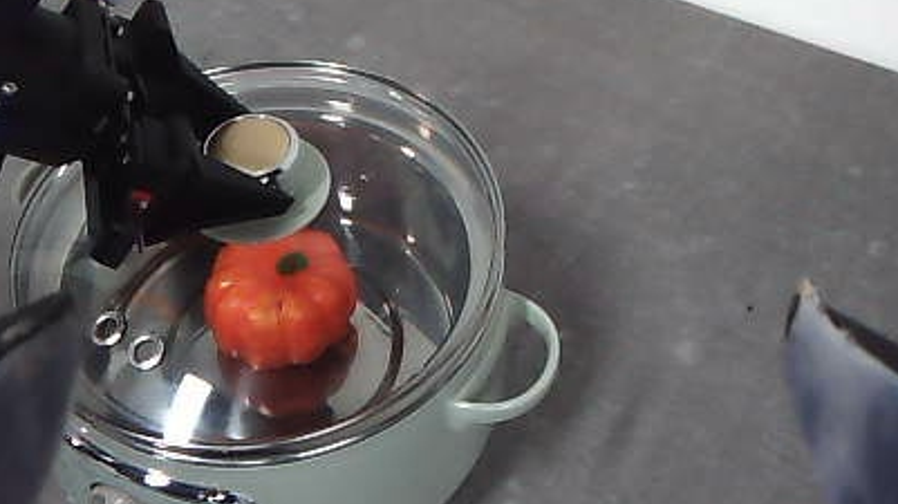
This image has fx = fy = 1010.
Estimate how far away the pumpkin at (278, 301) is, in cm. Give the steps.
Real span: about 8.0 cm
Opposite edges: (207, 316), (356, 286)
Apparent span = sqrt((356 - 207)^2 + (316 - 286)^2) = 152 px
Depth = focal length * real span / apparent span = 1010 * 8.0 / 152 = 53.2 cm
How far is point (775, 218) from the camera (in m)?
0.711
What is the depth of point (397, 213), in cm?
58.3
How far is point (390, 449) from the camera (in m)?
0.450
